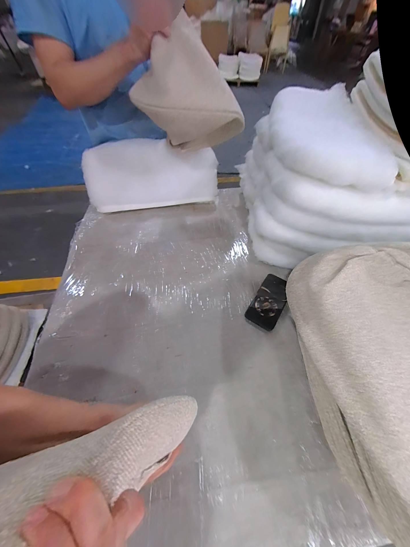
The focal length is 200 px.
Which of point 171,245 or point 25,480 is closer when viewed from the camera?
point 25,480

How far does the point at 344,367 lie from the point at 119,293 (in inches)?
21.00

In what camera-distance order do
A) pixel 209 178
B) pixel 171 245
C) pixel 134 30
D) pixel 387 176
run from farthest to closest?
pixel 209 178
pixel 171 245
pixel 134 30
pixel 387 176

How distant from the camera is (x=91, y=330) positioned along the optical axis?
0.496 m

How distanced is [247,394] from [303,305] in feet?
0.742

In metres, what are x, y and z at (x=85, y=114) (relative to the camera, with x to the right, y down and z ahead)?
(-0.391, -0.517, 0.640)

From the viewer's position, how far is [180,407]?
0.732 ft

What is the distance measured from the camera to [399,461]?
0.225 meters

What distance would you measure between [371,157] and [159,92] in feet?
1.578

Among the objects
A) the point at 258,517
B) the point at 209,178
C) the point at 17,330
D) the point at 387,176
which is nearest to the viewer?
the point at 258,517

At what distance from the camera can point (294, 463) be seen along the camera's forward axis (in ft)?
1.180

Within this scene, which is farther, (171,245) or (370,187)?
(171,245)

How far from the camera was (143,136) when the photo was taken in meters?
0.724

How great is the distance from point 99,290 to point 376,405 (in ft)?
2.054

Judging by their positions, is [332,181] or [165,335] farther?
[165,335]

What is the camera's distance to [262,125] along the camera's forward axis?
1.970 ft

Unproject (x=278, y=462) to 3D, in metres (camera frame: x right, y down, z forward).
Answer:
(0.135, 0.350, 0.359)

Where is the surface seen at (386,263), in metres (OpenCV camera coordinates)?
(0.349, -0.019, 0.377)

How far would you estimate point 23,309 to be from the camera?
1192mm

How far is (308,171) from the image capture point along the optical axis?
1.262ft

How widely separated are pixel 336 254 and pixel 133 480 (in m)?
0.448

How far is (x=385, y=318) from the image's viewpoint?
0.336m

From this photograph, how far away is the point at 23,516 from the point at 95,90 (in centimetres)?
87.9
